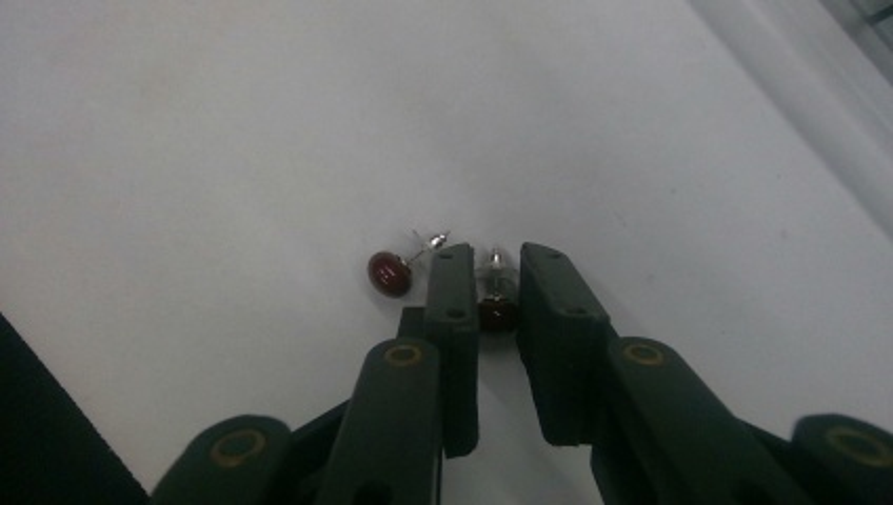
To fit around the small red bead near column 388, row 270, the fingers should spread 11 mm.
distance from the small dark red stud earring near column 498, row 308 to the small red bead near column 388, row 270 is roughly 29 mm
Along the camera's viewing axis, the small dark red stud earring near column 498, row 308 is 92 mm out.
